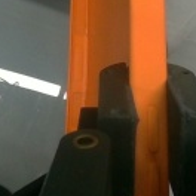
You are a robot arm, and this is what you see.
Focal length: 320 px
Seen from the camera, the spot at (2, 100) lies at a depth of 8 inches.
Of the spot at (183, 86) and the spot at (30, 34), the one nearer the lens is the spot at (183, 86).
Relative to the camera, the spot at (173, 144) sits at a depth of 3 inches.
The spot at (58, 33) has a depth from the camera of 8 inches.
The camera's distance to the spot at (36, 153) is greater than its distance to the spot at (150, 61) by 4 inches.
